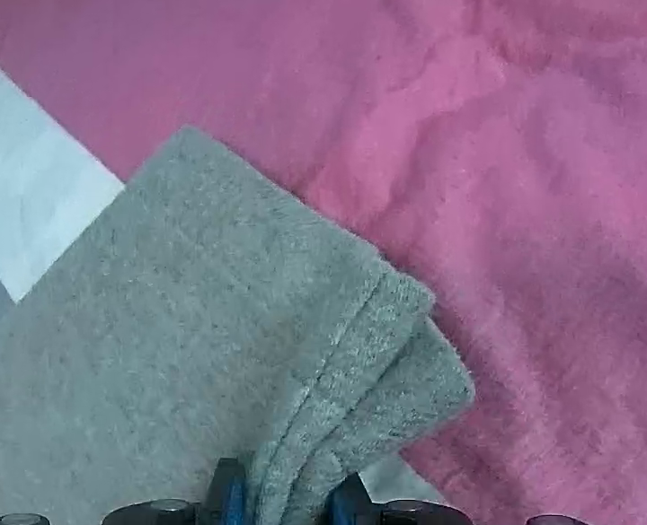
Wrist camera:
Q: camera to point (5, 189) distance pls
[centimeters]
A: roughly 28.9 cm
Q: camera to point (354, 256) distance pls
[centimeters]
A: roughly 18.0 cm
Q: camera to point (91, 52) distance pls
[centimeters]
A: roughly 32.8 cm
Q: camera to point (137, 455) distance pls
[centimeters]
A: roughly 17.5 cm
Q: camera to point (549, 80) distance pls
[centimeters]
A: roughly 20.6 cm
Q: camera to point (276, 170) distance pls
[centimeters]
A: roughly 22.3 cm
